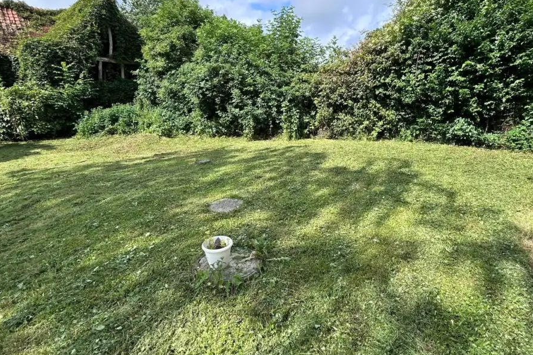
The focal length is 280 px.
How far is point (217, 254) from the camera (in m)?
2.137
